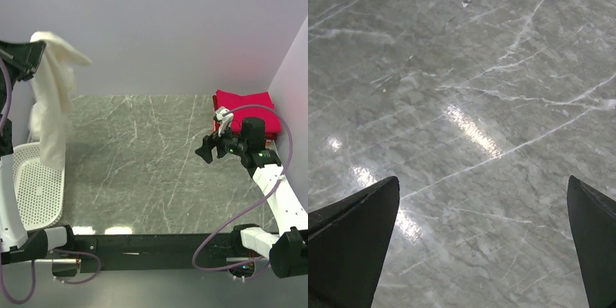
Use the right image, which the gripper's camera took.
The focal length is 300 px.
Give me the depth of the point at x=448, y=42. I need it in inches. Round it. Roughly 16 inches.
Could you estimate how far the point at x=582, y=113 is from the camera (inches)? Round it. About 14 inches.
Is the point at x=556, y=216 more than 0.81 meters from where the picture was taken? no
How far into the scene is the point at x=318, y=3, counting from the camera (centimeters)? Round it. 45 centimeters, roughly.
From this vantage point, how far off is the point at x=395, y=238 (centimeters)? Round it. It's roughly 36 centimeters from the lens.
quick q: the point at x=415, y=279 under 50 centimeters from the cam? yes
